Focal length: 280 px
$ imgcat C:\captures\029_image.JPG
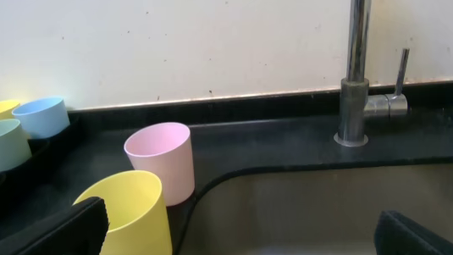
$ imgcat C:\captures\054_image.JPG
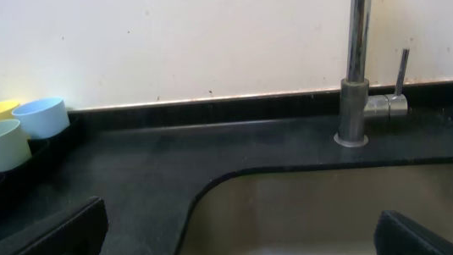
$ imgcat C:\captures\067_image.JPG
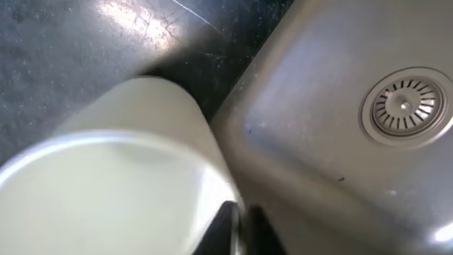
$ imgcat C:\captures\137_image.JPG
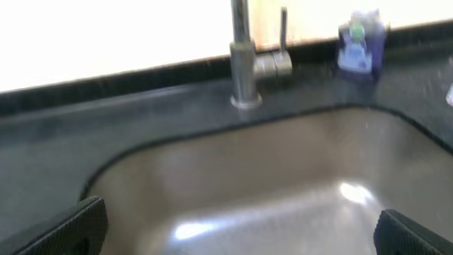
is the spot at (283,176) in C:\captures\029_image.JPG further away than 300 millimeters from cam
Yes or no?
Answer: Yes.
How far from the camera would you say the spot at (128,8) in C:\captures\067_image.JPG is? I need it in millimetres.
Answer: 135 millimeters.
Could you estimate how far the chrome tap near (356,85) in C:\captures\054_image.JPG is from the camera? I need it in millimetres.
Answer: 370 millimeters.
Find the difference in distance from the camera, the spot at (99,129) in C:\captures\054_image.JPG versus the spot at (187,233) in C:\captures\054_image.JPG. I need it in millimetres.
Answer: 245 millimeters.
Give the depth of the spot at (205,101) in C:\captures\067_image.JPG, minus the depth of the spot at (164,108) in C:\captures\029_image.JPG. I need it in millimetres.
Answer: -363 millimeters.
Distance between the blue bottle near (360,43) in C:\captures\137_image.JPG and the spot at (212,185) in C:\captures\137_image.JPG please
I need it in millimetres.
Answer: 349 millimeters.
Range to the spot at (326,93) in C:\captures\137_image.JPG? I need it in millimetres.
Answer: 444 millimeters.
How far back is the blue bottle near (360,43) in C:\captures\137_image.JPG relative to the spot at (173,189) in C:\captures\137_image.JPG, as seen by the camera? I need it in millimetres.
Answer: 65 millimeters.
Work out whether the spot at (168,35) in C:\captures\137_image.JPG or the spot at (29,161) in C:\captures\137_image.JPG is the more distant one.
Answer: The spot at (168,35) in C:\captures\137_image.JPG.
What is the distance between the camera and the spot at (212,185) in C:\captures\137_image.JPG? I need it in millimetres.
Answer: 414 millimeters.
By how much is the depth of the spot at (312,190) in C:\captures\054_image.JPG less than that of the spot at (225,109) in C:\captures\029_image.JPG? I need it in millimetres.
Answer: 134 millimeters.
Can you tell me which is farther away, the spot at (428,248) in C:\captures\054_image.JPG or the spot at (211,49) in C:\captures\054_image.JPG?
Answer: The spot at (211,49) in C:\captures\054_image.JPG.
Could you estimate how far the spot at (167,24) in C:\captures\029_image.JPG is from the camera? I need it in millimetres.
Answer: 473 millimeters.
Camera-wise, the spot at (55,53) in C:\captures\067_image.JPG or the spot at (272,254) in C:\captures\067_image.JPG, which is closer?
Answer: The spot at (272,254) in C:\captures\067_image.JPG.
